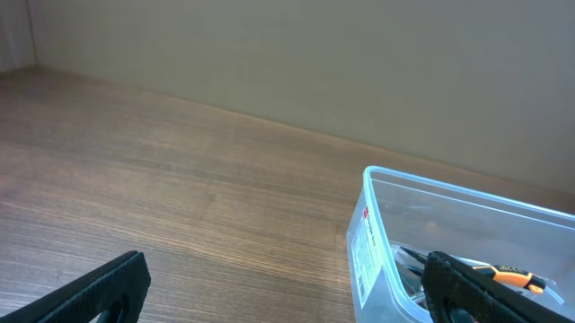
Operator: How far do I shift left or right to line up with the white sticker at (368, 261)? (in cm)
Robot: right by 7.0 cm
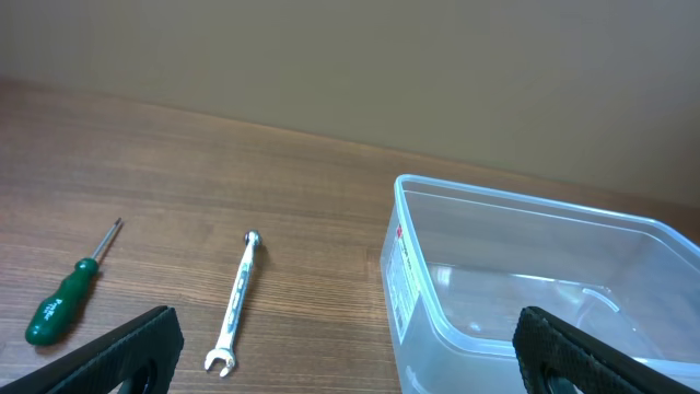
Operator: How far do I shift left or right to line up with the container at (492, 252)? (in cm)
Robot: right by 15.2 cm
